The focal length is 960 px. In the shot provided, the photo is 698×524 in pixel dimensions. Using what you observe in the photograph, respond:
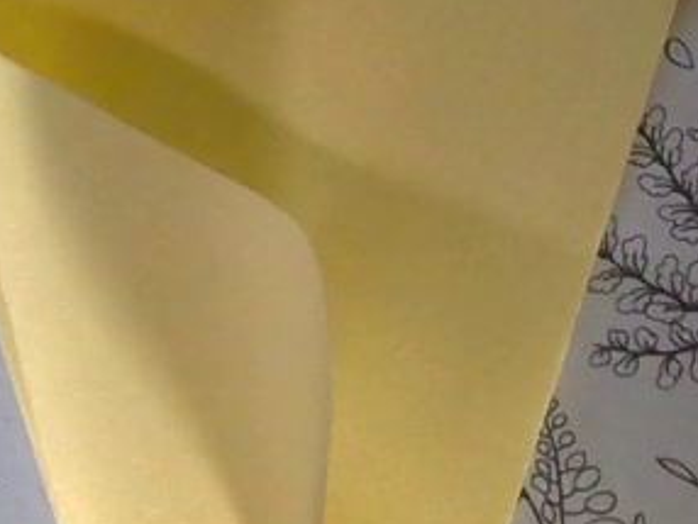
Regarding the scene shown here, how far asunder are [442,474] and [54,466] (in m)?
0.050

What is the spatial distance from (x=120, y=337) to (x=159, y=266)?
0.035 ft

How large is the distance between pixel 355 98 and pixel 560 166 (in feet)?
0.091

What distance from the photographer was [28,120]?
13.4cm

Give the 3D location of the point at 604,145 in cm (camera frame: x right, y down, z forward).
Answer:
(3.1, -1.4, 11.9)

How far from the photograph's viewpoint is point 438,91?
0.124m

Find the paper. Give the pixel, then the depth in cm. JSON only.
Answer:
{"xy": [484, 164], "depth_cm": 12.0}

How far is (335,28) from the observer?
12.9 centimetres

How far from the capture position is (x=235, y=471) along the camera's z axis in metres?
0.117

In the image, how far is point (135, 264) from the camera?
4.99 inches

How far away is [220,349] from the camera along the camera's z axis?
122 mm

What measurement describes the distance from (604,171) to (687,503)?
4.0cm

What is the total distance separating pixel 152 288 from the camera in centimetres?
12.6

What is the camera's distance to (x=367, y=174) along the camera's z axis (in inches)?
4.84

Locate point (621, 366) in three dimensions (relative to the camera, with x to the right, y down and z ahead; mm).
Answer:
(31, 12, 112)
